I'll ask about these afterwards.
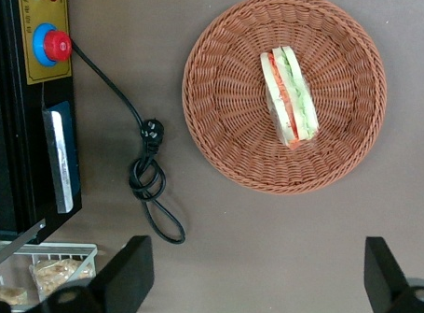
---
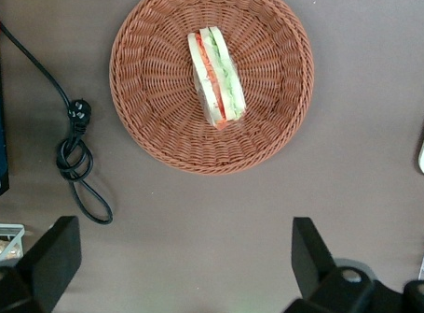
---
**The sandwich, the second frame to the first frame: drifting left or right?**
right

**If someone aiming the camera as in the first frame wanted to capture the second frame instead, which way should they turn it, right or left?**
right

